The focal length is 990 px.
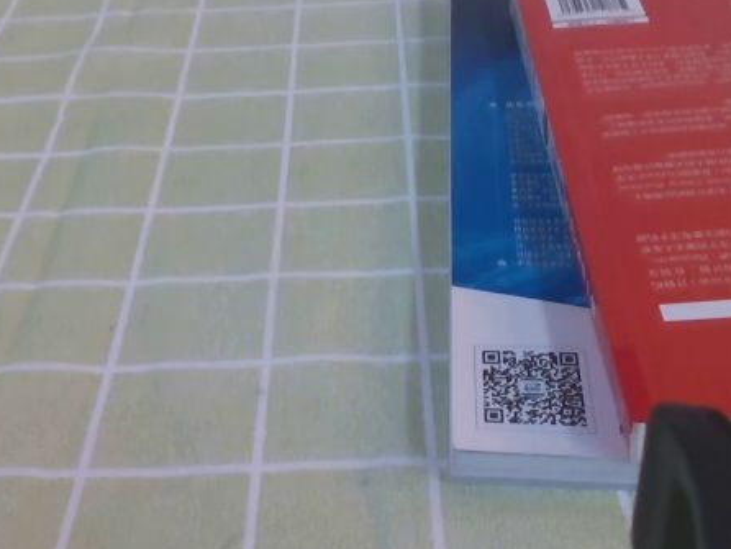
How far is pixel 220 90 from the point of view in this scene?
432mm

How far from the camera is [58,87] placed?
448mm

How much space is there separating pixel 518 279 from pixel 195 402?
0.104m

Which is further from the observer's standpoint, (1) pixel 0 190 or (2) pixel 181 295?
(1) pixel 0 190

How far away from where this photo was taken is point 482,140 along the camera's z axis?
1.164 ft

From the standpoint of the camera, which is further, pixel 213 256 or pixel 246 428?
pixel 213 256

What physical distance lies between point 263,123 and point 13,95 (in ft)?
0.400

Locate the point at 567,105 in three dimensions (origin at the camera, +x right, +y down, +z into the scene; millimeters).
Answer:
(70, -59, 347)

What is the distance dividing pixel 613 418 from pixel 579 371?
0.017 m

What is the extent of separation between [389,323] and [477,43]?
0.147 meters

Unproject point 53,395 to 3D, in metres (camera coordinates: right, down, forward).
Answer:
(-0.097, 0.038, 0.309)

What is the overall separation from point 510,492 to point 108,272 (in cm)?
16.5

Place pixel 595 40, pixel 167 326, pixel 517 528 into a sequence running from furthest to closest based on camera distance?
pixel 595 40
pixel 167 326
pixel 517 528

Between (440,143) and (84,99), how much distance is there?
0.164 m

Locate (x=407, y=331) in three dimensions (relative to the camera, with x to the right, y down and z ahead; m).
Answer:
(0.013, 0.018, 0.312)

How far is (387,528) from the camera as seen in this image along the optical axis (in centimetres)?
26.1

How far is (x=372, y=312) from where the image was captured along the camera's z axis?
1.052 feet

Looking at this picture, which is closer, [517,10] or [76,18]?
[517,10]

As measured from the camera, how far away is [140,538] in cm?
26.7

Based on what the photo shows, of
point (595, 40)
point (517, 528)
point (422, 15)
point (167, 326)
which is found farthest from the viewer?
point (422, 15)

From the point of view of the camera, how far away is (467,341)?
0.282 m

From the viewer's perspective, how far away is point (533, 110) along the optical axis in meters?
0.364

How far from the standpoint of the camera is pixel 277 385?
30.2 centimetres
